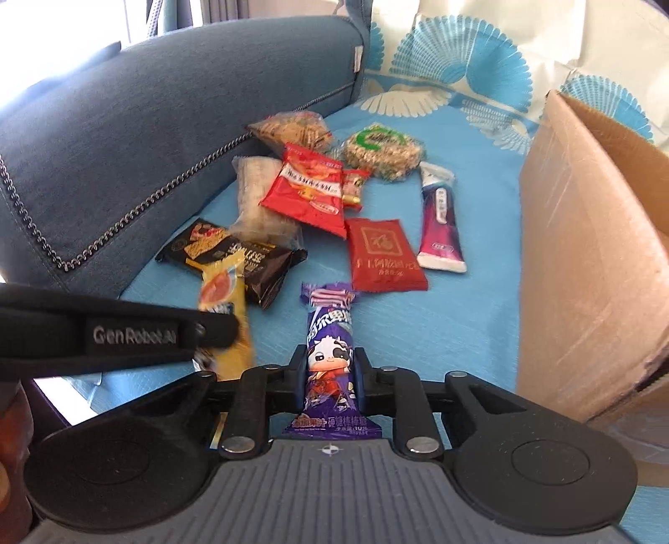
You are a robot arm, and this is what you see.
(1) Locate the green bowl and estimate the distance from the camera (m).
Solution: I don't see any green bowl in this image.
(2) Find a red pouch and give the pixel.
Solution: column 310, row 192
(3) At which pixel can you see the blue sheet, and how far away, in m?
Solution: column 481, row 301, 0.21m
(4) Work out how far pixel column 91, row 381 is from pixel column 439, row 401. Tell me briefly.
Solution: Straight-line distance, pixel column 91, row 381 to pixel column 439, row 401: 0.21m.
